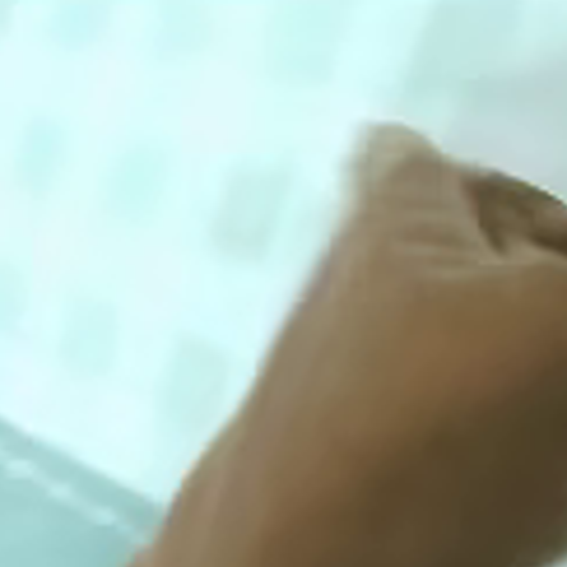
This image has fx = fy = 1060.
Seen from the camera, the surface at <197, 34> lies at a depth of 523 millimetres.
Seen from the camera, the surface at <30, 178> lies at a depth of 590 millimetres.
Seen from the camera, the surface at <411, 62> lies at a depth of 448 millimetres.
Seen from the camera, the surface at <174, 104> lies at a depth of 527 millimetres.
